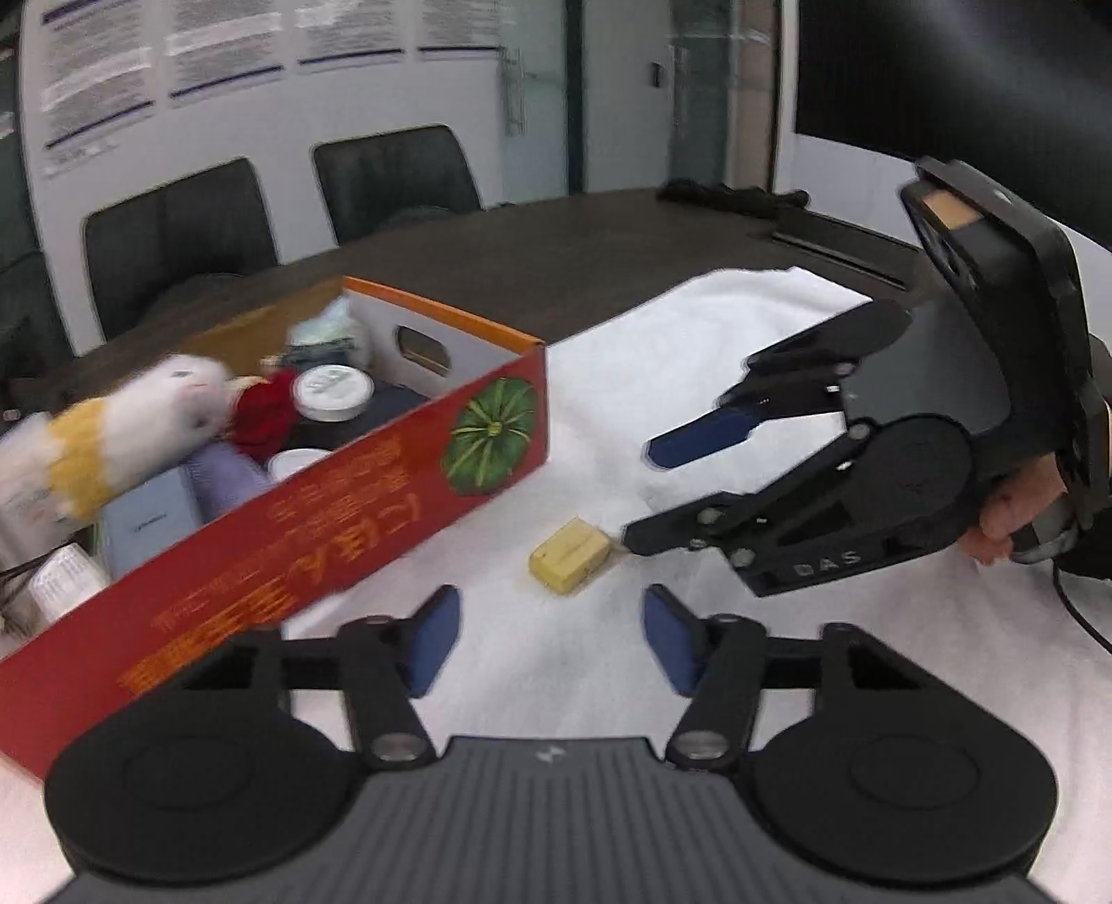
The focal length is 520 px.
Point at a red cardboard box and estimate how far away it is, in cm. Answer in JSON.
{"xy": [334, 515], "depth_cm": 18.5}
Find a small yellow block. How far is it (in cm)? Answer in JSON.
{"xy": [570, 555], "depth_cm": 21.5}
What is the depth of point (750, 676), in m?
0.08
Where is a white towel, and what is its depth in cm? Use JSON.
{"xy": [927, 612], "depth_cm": 18.6}
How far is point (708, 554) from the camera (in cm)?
22.1
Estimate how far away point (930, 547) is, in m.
0.12
